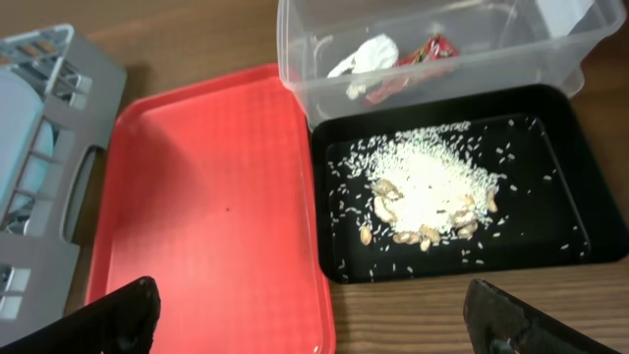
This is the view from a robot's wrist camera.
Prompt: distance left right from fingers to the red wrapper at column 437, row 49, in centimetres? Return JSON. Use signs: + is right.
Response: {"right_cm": 16}

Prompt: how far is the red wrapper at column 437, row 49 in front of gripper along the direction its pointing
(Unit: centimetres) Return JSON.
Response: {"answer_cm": 36}

